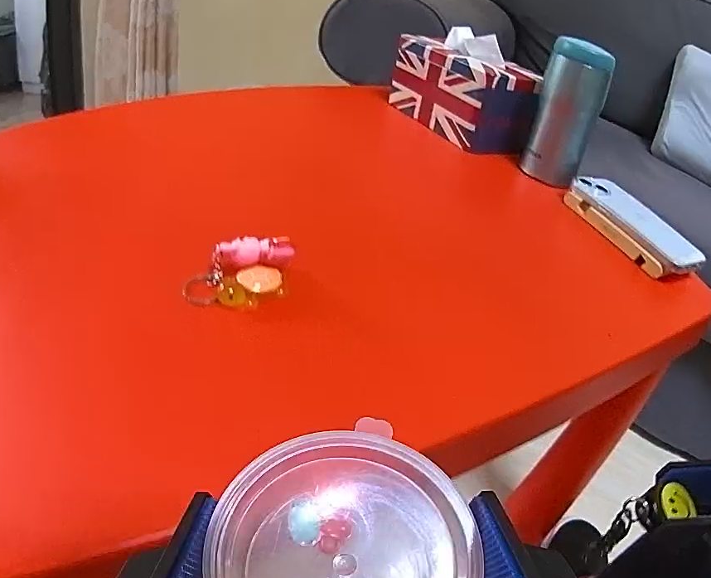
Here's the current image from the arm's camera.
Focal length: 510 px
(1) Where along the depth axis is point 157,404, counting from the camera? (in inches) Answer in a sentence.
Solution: It's 8.7 inches away.
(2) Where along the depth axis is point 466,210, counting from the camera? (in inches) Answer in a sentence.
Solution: It's 16.7 inches away.
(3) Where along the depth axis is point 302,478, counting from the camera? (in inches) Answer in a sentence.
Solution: It's 4.2 inches away.
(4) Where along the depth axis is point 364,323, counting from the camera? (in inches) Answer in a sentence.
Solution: It's 11.3 inches away.
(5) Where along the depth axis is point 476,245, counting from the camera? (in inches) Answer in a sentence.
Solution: It's 14.9 inches away.
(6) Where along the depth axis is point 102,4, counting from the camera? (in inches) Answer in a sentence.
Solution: It's 45.4 inches away.
